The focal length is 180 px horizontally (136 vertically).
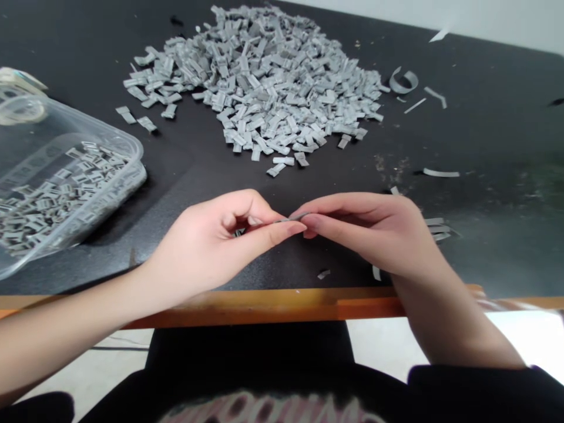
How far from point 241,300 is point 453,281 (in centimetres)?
19.0

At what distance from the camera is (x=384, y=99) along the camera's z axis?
0.287 metres

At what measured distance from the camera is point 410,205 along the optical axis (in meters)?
0.134

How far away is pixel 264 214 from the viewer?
0.127m

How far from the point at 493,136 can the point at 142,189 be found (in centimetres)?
52.1

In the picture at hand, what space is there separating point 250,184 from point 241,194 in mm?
105

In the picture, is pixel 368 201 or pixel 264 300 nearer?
pixel 368 201

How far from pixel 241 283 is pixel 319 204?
14.9 cm

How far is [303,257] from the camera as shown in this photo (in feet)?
0.714

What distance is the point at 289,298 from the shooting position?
0.208 metres

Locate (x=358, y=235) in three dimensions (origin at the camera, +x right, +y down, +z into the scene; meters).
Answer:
(0.049, 0.021, 0.124)

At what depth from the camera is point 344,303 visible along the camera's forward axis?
21.9 centimetres

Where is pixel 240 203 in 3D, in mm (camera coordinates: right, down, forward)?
(-27, -7, 117)

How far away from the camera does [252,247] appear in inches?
4.48

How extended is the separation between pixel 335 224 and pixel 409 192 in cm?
20.1

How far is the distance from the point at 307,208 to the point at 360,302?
18.2 centimetres

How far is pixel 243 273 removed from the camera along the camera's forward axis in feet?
0.670

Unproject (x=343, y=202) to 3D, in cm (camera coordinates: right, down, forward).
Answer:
(4.3, -0.9, 13.4)

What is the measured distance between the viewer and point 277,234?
121 millimetres
